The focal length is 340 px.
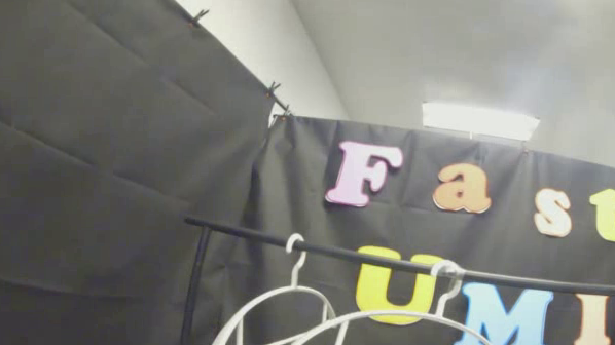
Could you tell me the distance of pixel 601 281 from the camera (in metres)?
0.84

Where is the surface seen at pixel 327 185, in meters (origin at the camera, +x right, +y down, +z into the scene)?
(0.086, 0.063, 1.426)

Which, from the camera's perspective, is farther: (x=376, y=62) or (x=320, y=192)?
(x=376, y=62)

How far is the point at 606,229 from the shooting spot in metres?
0.95

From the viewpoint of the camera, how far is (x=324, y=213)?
1.35m

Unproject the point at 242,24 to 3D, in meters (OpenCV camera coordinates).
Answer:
(-0.412, -0.964, 1.686)

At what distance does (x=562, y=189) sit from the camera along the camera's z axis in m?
1.12

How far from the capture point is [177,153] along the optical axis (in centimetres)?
115.1

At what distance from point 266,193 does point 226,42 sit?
932 mm

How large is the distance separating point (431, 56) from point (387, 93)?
32.68 inches

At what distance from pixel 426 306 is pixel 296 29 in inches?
93.41

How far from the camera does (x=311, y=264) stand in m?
1.23

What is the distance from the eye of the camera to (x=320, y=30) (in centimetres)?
263.2

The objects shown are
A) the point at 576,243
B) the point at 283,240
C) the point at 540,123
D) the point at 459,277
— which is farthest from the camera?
the point at 540,123

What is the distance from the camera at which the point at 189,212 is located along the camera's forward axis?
3.878ft

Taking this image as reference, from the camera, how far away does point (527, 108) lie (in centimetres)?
270.0

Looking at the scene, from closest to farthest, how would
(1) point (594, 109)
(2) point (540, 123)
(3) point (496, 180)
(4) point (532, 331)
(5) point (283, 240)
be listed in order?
(5) point (283, 240), (4) point (532, 331), (3) point (496, 180), (1) point (594, 109), (2) point (540, 123)

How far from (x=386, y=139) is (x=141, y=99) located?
3.514 feet

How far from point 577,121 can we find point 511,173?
7.543 ft

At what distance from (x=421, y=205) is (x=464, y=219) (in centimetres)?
19.1

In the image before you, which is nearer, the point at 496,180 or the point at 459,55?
the point at 496,180

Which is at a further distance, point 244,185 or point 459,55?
point 459,55

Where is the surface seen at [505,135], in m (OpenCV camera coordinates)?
(2.126, -0.530, 3.104)
